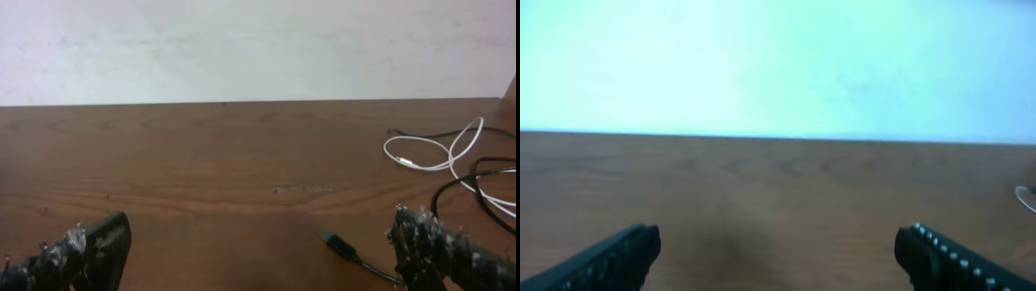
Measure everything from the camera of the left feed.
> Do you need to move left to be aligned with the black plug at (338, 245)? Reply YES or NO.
NO
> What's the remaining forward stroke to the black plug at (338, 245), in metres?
0.136 metres
